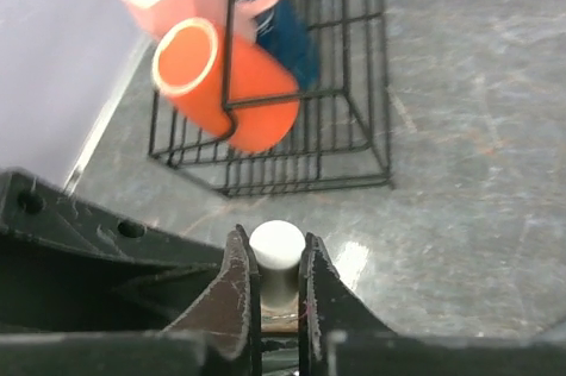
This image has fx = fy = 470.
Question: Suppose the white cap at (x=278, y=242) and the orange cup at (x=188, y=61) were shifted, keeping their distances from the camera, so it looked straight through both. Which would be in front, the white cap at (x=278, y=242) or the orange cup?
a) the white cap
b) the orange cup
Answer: a

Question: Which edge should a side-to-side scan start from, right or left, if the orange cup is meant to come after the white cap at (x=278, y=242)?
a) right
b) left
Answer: a

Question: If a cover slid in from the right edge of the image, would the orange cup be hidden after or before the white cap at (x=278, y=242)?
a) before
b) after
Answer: b

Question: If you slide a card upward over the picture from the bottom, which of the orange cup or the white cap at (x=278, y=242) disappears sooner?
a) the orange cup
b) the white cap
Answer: b

